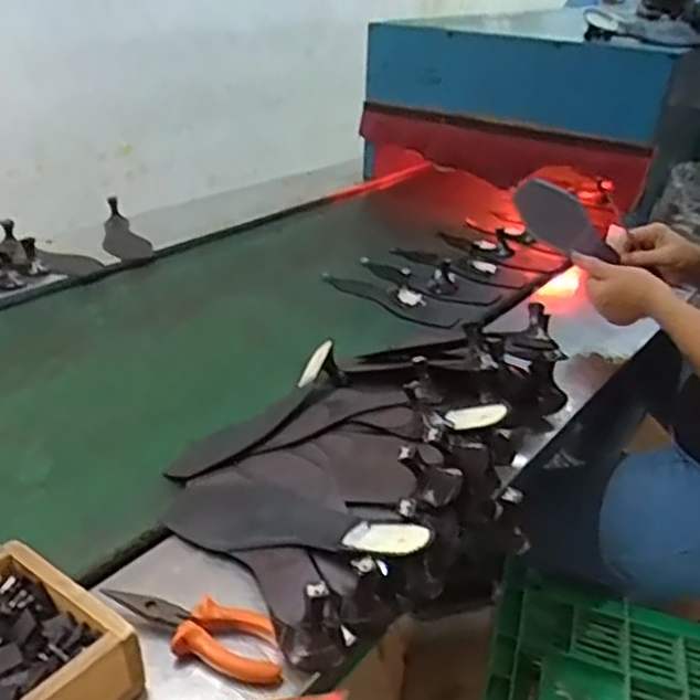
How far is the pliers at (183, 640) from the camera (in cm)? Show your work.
Edges: (102, 588), (271, 644)
True size across the view: about 13.8 cm
Size in pixels = sqrt((271 - 102)^2 + (644 - 588)^2) = 178 px
Focal length: about 700 px
Distance from the camera = focal length * true size / size in pixels = 700 * 13.8 / 178 = 54.3 cm
